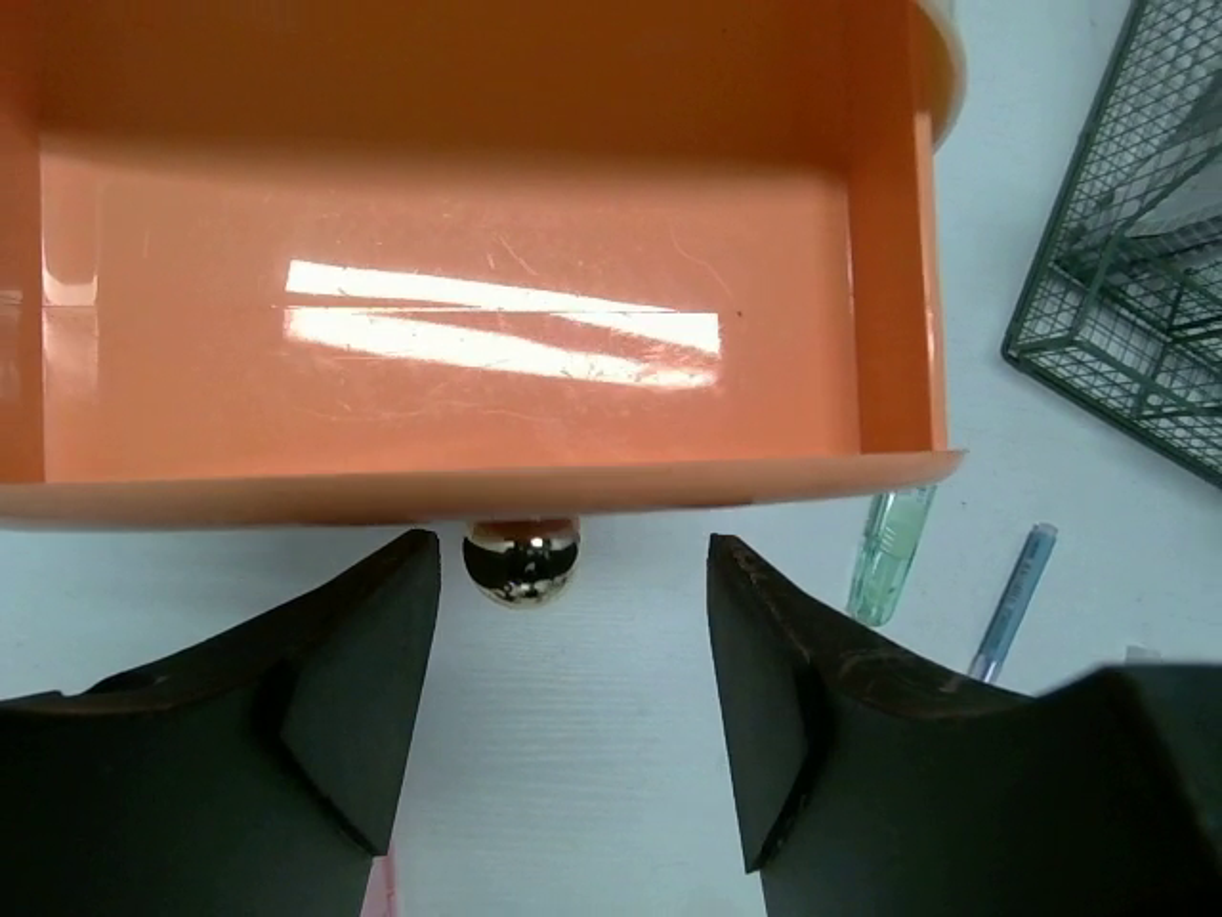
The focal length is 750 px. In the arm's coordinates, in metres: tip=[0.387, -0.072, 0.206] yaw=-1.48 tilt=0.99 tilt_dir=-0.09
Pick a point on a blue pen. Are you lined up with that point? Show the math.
Blue pen: pixel (995, 648)
Spot straight below the gripper: (569, 550)
Gap right in the image ≈ 0.273 m
Gap up in the image ≈ -0.062 m
Image right, in the arm's axes = (cos(yaw), sin(yaw)) = (cos(-1.48), sin(-1.48)) = (0.091, -0.996)
Image up, in the arm's axes = (-sin(yaw), cos(yaw)) = (0.996, 0.091)
Move = gap right × image right + gap up × image up = 0.273 × (0.091, -0.996) + (-0.062) × (0.996, 0.091) = (-0.037, -0.278) m
New position = tip + move = (0.387, -0.072) + (-0.037, -0.278) = (0.350, -0.350) m
Length of the move = √((-0.037)² + (-0.278)²) = 0.280 m
Lined up (within 0.02 m)? 0.280 ≥ 0.02, so no
